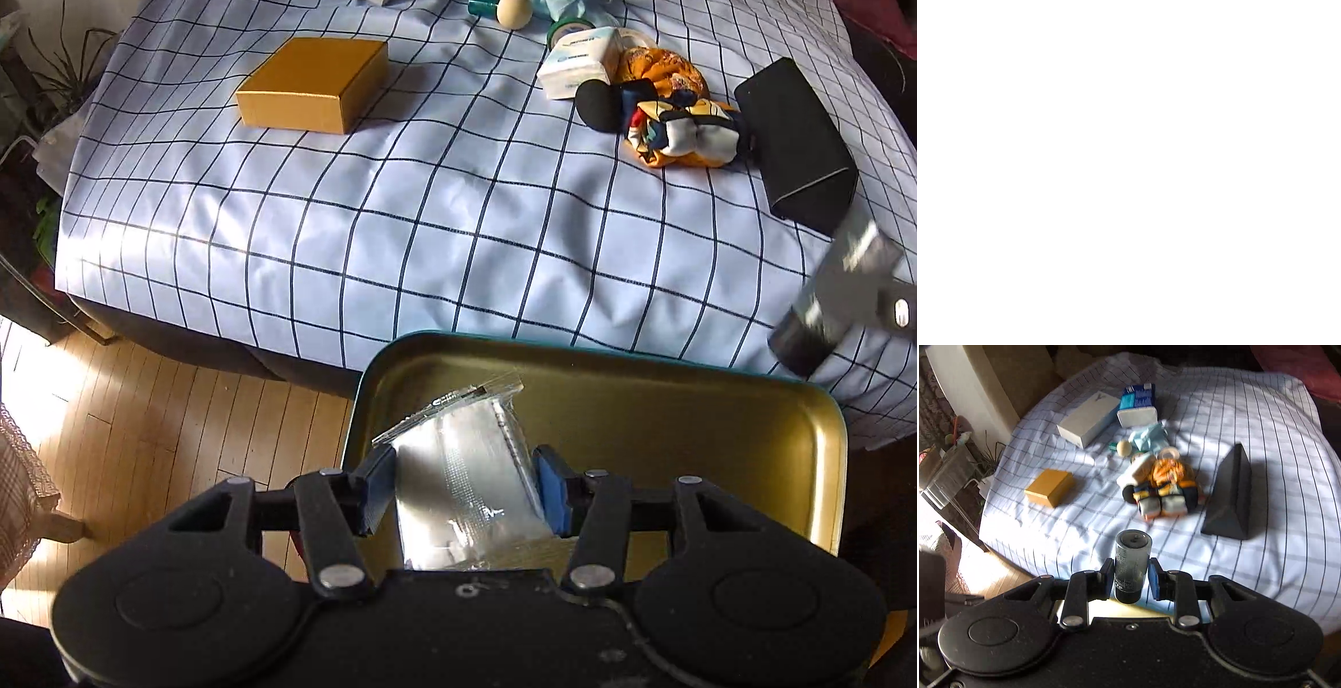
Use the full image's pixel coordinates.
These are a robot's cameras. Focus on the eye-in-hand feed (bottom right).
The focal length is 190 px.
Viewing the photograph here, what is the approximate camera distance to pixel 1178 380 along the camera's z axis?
2.083ft

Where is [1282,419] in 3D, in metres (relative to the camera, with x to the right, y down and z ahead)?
(0.393, -0.253, 0.349)

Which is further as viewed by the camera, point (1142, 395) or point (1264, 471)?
point (1142, 395)

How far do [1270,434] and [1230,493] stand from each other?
0.917ft

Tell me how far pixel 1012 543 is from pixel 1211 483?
44.2cm

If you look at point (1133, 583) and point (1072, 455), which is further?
point (1072, 455)

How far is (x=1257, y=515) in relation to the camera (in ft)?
0.814

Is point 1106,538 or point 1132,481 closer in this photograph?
point 1106,538

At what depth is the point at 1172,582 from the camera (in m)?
0.100

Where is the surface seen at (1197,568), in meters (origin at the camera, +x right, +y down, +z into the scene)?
(0.085, 0.066, 0.237)

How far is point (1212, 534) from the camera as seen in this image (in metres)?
0.256

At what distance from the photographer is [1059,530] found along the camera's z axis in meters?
0.346

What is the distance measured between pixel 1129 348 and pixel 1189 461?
3.519 ft

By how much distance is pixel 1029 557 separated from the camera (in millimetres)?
368

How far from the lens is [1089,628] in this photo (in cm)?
5.5

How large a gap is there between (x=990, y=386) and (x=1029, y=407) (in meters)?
0.197

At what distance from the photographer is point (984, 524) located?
473 millimetres
